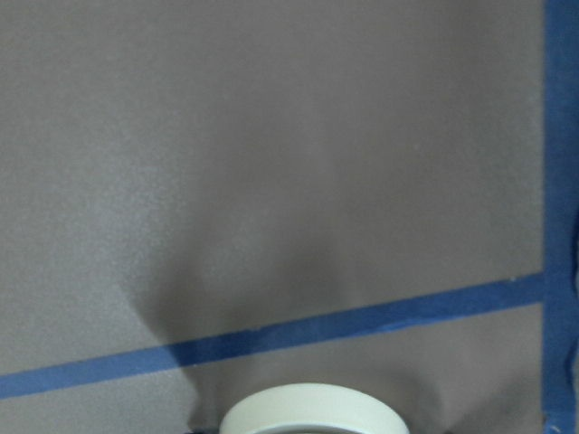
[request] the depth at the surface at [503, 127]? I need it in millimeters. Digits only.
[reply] 101
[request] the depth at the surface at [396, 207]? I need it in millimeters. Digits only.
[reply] 112
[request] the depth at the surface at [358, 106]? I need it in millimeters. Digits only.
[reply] 100
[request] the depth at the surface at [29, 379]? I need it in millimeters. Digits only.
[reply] 151
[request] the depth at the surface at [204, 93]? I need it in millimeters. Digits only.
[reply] 100
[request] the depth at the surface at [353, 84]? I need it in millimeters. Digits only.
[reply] 98
